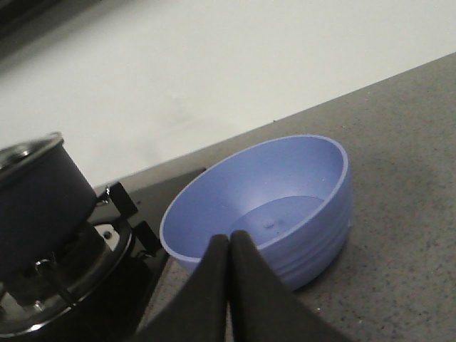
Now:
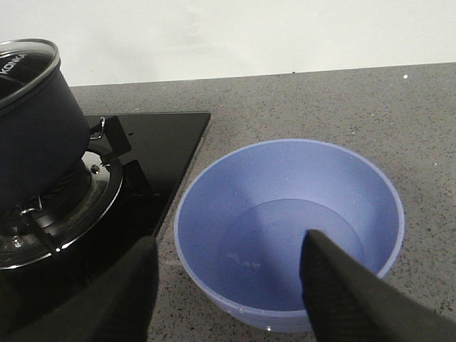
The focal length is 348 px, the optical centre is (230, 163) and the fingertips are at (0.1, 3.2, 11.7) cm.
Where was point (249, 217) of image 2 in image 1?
[240, 225]
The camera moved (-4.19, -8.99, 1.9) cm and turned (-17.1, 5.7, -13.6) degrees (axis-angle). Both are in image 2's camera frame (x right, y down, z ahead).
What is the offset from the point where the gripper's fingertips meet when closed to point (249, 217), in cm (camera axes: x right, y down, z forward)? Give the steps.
Match in image 1: (240, 225)
Lens distortion: small
Corrected for the turn = (240, 225) rotated by (17.1, -5.7, 13.6) degrees = (203, 118)
Shift in y = 118 - 217 = -99 px
Pixels from centre = 118 - 163 = -45 px
Depth = (focal length * move down - pixels from centre * move ahead) / shift = (348 * (-8.99) - (-45) * 1.9) / (-99) = (-3128.52 - (-85.5)) / (-99) = -3043.02 / (-99) = 30.7 cm
Right of the camera = (x - centre x) * depth / focal length = (249 - 230) * 30.7 / 348 = 1.7 cm
Down from the camera = (y - centre y) * depth / focal length = (217 - 163) * 30.7 / 348 = 4.8 cm
Offset = (right, down, depth) - fingertips = (1.7, 4.8, 30.7) - (0.1, 3.2, 11.7) = (1.6, 1.6, 19.0) cm
Would the fingertips close on that exact spot? no
